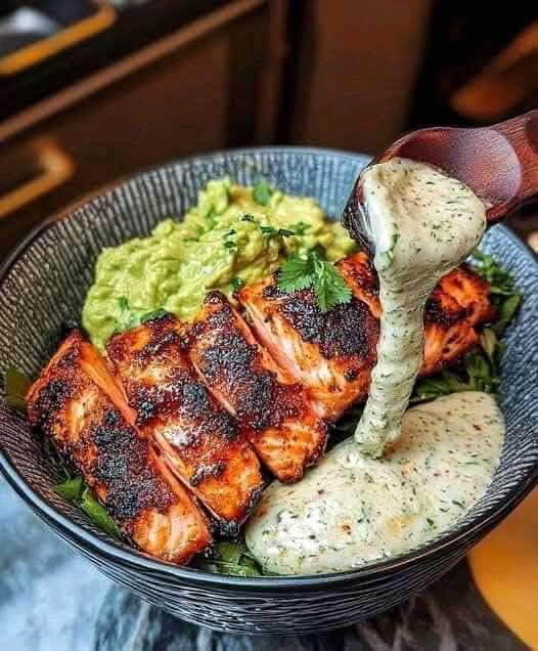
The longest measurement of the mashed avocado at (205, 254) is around 0.10 m.
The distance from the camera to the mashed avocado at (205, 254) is 0.50 m.
